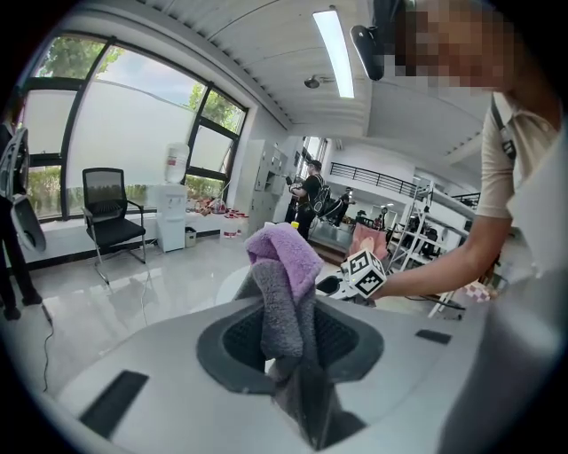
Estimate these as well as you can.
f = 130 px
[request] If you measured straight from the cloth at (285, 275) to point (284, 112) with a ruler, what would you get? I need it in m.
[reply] 3.73 m.
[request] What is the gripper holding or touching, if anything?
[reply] Purple and grey cloth
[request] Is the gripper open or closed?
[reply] The gripper is closed.
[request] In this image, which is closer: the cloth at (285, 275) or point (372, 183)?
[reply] The cloth at (285, 275).
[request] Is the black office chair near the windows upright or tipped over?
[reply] The black office chair is upright.
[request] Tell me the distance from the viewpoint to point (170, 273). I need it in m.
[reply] 1.14 m.
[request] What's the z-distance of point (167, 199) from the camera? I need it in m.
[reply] 1.23 m.
